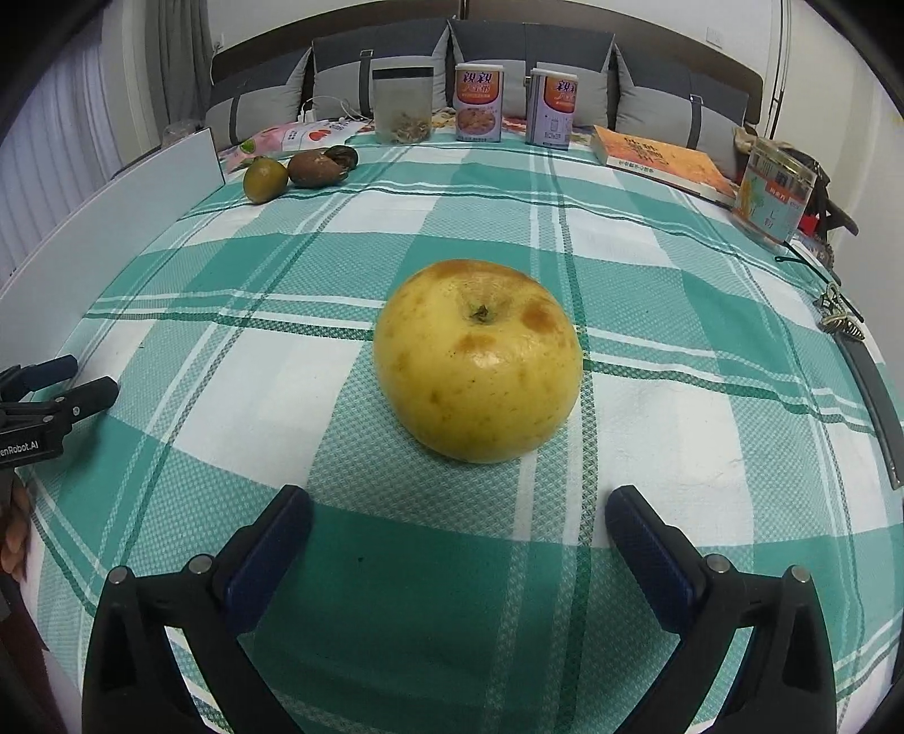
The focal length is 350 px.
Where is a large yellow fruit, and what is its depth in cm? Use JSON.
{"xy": [475, 350], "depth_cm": 8.8}
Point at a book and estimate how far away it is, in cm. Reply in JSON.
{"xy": [692, 171], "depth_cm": 33.0}
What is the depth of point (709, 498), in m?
0.106
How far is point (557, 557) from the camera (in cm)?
9.8
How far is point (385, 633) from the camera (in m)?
0.083
